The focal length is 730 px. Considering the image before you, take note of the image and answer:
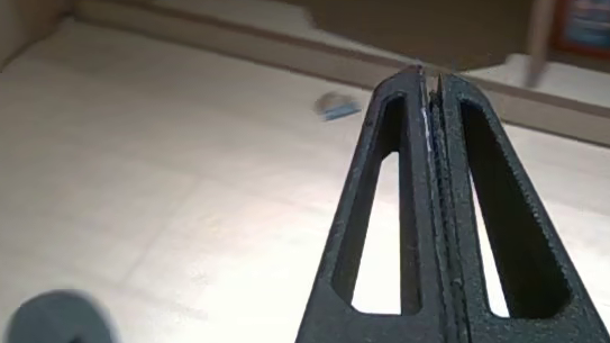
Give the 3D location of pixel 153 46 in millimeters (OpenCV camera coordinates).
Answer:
(-244, -207, 1207)

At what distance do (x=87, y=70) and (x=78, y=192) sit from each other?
9.96 inches

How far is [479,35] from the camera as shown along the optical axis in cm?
104.8

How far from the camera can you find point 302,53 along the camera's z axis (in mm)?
1109

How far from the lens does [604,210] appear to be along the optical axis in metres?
0.931

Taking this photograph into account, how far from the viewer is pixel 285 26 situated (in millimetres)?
1114

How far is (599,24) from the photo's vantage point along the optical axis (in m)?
0.967

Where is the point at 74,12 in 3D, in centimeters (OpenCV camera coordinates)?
(-39.3, -27.6, 127.5)

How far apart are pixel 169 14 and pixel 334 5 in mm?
267

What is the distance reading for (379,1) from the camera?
3.691 feet

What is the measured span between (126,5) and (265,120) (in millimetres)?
333

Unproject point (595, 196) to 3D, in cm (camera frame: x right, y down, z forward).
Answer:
(39.2, 3.2, 94.8)

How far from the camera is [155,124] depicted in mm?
1096

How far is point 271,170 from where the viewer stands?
3.341ft

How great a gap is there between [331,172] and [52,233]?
1.222ft

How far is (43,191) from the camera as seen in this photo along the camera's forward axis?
1.030m
